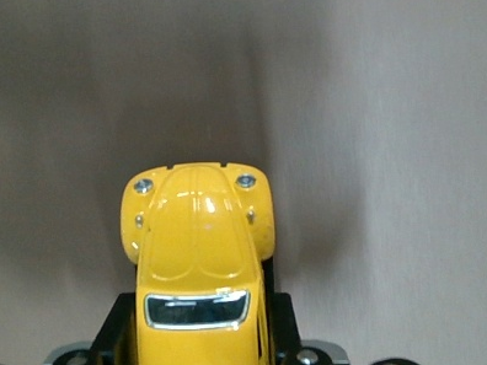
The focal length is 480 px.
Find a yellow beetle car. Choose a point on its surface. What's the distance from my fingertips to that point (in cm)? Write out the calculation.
Where the fingertips would meet: at (205, 315), depth ≈ 16.4 cm
Yellow beetle car: at (197, 219), depth ≈ 12.8 cm
Ahead = object depth − fingertip depth = 12.8 − 16.4 = -3.6 cm
Right of the fingertips ≈ 0.0 cm
Down from the fingertips ≈ -3.9 cm
Total distance = √(ahead² + right² + down²) = √((-3.6)² + 0.0² + (-3.9)²) = 5.3 cm
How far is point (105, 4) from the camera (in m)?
0.15
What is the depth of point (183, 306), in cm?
12.3
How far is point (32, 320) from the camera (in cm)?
16.2
